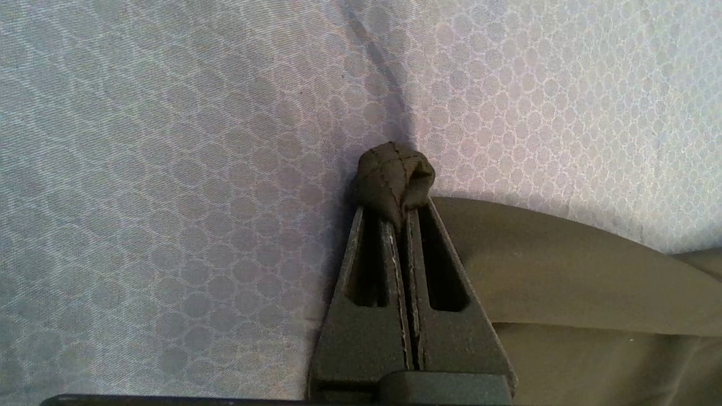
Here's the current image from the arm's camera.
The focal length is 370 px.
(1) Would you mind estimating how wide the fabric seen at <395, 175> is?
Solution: 2.4 centimetres.
